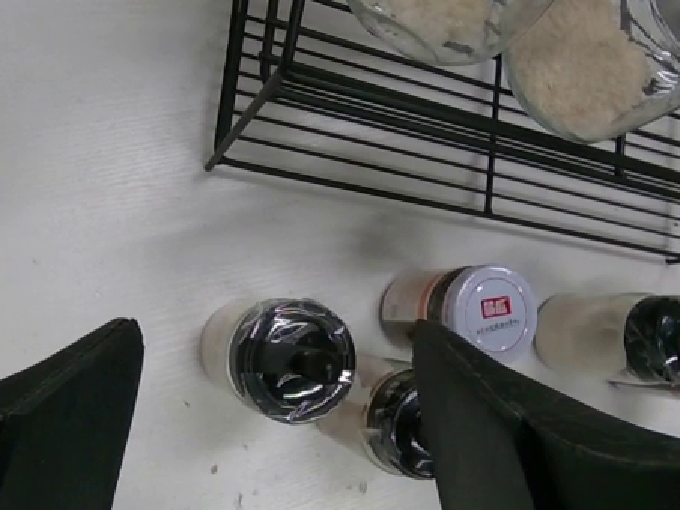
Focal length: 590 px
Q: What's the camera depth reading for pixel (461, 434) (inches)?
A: 4.3
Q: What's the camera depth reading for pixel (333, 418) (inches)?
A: 15.1
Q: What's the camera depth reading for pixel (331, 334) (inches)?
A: 11.6
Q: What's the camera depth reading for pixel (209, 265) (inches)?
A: 15.2
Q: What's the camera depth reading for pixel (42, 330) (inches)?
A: 13.5
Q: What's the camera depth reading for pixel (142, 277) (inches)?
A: 14.5
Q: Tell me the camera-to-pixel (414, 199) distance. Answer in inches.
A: 17.6
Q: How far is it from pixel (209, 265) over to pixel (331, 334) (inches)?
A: 5.0
